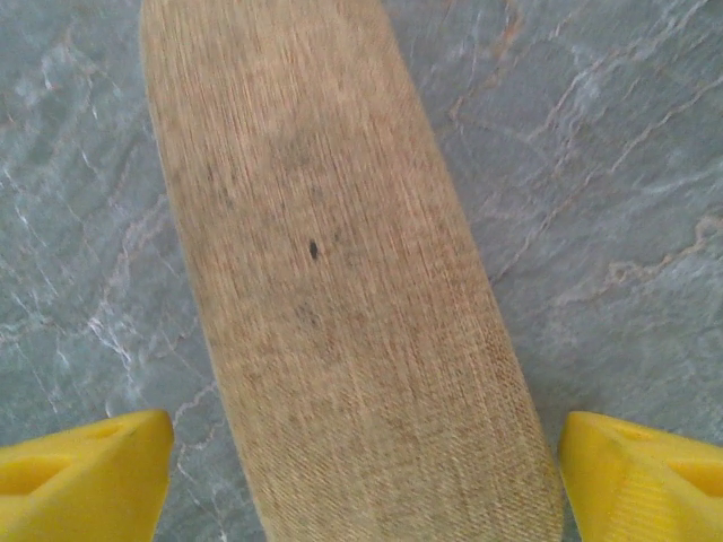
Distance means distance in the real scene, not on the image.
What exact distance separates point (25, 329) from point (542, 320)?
0.15m

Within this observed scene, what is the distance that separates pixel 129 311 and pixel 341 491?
8.2 cm

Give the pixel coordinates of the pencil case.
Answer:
(328, 282)

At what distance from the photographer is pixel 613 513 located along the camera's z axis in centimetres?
7.4

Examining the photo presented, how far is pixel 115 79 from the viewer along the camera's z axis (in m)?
0.14

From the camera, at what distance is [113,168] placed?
5.26 inches

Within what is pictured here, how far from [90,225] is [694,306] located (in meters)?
0.17

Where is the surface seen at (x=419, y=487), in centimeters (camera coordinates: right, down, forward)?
(1.1, 4.4, 8.7)

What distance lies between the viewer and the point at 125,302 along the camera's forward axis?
0.423 ft

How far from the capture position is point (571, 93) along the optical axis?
11.6cm

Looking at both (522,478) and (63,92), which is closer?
(522,478)

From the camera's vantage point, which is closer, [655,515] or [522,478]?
[655,515]

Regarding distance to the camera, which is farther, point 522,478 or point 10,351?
point 10,351

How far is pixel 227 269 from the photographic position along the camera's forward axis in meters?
0.11

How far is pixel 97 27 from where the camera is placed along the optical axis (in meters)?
0.14

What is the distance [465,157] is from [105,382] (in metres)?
0.12

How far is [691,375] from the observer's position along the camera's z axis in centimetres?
10.5

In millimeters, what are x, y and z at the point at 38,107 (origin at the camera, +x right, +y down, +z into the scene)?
(-104, -51, 140)
